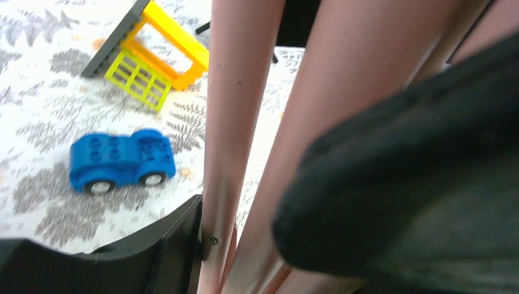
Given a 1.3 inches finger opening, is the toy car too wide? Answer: yes
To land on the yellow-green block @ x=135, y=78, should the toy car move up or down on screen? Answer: up
